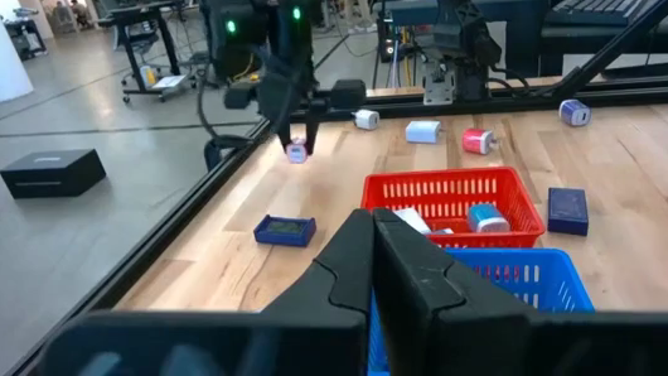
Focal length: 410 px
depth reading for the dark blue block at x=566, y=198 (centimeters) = 42.4
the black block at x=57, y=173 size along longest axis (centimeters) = 63.1
